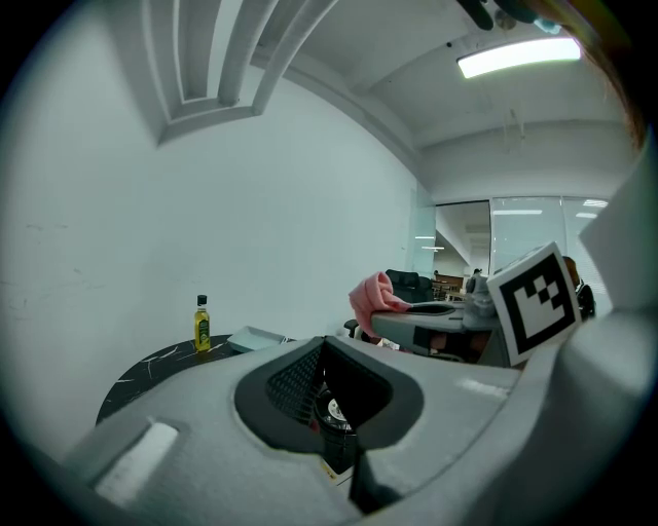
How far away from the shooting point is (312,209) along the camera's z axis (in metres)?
1.04

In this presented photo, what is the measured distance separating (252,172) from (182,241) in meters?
0.55

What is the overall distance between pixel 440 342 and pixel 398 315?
0.165 feet

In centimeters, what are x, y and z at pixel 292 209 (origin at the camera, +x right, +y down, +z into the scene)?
(-20.9, -32.9, 95.8)

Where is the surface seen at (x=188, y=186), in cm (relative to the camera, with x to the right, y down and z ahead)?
(-72.3, -39.2, 61.9)

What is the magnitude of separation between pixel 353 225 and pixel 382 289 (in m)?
1.14

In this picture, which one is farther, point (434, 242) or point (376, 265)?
point (434, 242)

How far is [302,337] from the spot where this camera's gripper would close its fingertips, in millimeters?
1105

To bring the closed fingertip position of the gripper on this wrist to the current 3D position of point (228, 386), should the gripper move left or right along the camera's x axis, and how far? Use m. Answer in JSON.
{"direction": "left", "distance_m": 0.047}

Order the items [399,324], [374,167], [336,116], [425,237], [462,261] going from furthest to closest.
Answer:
[462,261] → [425,237] → [374,167] → [336,116] → [399,324]

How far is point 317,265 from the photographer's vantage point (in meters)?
1.09

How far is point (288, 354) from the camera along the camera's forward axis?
7.7cm

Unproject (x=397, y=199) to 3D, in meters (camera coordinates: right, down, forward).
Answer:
(0.836, -0.701, 1.638)

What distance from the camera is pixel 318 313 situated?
1134 millimetres

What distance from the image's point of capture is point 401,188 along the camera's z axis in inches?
66.59

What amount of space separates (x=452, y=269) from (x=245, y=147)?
19.001 ft

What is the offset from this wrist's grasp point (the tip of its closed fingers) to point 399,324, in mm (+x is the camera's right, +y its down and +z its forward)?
(66, 11, 30)

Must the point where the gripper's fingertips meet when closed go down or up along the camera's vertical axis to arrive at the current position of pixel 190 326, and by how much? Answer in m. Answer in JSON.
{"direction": "down", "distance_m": 0.316}

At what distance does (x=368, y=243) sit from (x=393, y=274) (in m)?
0.43

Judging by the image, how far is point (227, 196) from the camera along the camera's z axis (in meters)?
0.74

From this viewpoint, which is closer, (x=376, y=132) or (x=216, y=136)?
(x=216, y=136)

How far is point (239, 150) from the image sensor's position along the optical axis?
73.6 cm

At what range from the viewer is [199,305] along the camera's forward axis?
44.0 centimetres

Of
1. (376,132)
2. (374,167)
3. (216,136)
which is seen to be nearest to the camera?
(216,136)

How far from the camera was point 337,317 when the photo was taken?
124.9cm

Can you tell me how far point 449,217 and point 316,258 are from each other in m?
3.93

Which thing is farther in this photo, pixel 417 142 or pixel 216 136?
pixel 417 142
